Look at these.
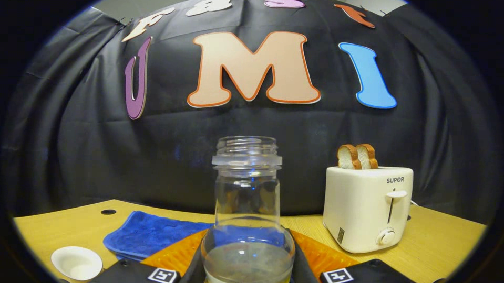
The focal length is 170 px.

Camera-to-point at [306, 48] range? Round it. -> 0.45 m
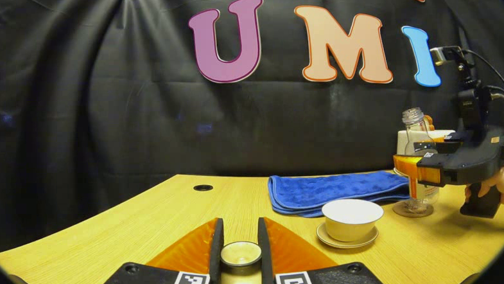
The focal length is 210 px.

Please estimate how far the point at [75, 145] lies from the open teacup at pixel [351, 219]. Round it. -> 0.69 m
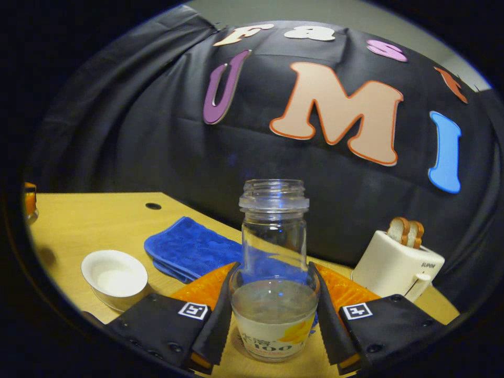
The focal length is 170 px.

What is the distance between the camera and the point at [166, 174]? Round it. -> 0.67 m
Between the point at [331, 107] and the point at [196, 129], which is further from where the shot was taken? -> the point at [196, 129]
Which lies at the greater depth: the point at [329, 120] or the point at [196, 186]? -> the point at [196, 186]
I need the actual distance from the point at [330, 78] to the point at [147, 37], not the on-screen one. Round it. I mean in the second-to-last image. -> 0.64 m
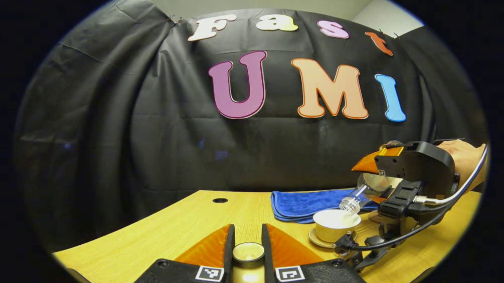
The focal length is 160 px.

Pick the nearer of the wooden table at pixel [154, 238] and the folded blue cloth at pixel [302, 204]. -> the wooden table
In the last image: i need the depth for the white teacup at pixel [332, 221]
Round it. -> 0.21 m
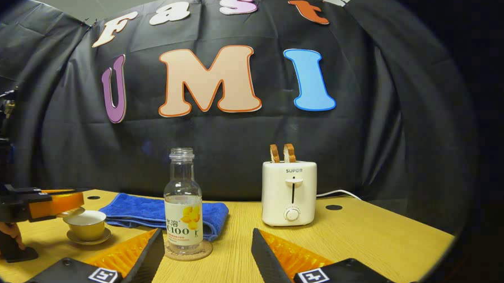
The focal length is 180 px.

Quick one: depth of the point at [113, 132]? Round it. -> 0.60 m
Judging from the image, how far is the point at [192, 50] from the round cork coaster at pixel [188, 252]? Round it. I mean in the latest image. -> 0.78 m
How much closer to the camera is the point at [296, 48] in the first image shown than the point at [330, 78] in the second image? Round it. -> 0.13 m
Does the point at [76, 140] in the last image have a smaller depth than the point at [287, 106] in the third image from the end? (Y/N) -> N
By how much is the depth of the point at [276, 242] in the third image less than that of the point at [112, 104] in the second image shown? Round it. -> 0.44 m
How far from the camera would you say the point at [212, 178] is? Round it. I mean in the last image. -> 0.61 m
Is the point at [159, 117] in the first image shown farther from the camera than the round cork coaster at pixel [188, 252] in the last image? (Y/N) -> Y
